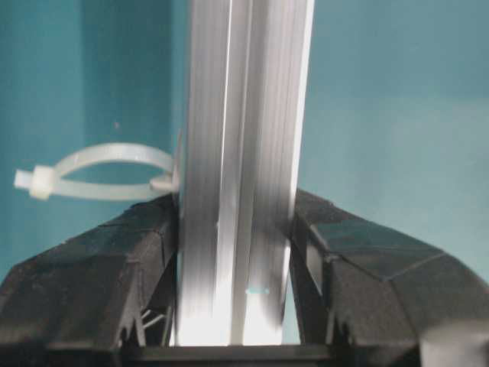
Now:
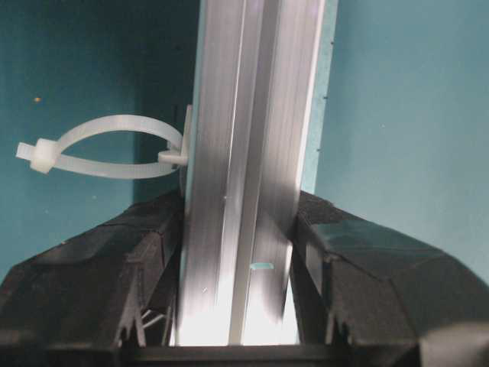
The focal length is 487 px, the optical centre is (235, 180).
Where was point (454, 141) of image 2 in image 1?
[364, 118]
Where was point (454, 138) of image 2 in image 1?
[364, 115]
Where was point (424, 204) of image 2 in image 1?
[350, 155]
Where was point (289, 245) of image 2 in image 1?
moved
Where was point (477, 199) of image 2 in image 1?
[380, 152]
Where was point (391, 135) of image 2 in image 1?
[328, 115]
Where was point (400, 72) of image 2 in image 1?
[330, 79]
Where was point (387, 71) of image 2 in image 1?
[322, 79]
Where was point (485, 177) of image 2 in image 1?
[384, 138]
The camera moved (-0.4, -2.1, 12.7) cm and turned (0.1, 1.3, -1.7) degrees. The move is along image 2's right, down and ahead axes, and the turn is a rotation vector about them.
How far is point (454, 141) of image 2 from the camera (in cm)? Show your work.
Same point in image 1: (364, 118)
Lens distortion: small
With the camera's turn undone = (364, 118) rotated by (-0.1, -1.3, 1.7) degrees = (354, 123)
Parallax in x = 354 − 454 = -100 px
Pixels from centre = 354 − 235 = 119 px
Depth = (focal length × move right − pixels from centre × move ahead) ÷ parallax = (487 × (-0.4) − 119 × 12.7) ÷ (-100) = (-194.8 − 1511.3) ÷ (-100) = -1706.1 ÷ (-100) = 17.1 cm
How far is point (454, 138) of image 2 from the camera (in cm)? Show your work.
Same point in image 1: (364, 115)
Lens distortion: small
With the camera's turn undone = (364, 115) rotated by (-0.1, -1.3, 1.7) degrees = (354, 120)
Parallax in x = 354 − 454 = -100 px
Pixels from centre = 354 − 235 = 119 px
Depth = (focal length × move right − pixels from centre × move ahead) ÷ parallax = (487 × (-0.4) − 119 × 12.7) ÷ (-100) = (-194.8 − 1511.3) ÷ (-100) = -1706.1 ÷ (-100) = 17.1 cm
